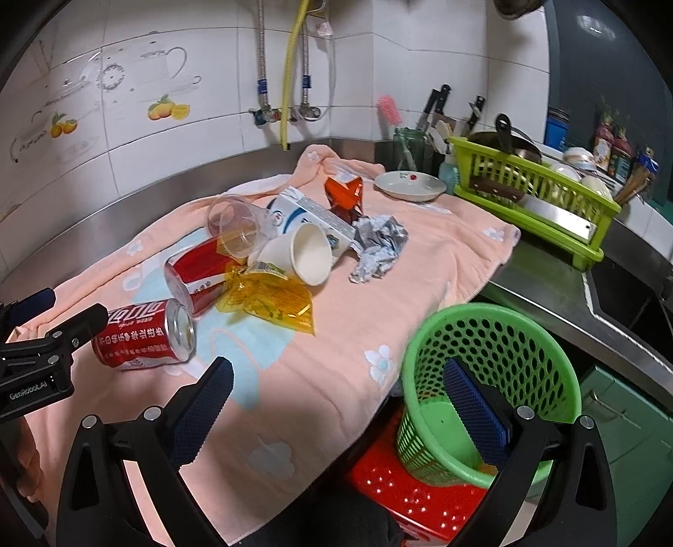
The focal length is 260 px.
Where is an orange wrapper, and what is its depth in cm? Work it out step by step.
Position in the image: (343, 194)
Opposite edges: (328, 201), (362, 200)
Span in pixels = sqrt((362 - 328)^2 + (201 - 200)^2) = 34 px
Physical span ≈ 4.9 cm
Depth = focal length * physical span / span in pixels = 260 * 4.9 / 34 = 37.5 cm
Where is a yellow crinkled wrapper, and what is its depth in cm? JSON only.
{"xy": [269, 301], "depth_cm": 27.0}
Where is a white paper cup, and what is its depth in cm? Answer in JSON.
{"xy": [305, 253], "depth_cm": 29.5}
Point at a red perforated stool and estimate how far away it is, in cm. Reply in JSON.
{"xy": [404, 488], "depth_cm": 34.6}
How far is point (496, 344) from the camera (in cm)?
36.4
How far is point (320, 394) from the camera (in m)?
0.21
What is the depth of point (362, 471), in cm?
37.9
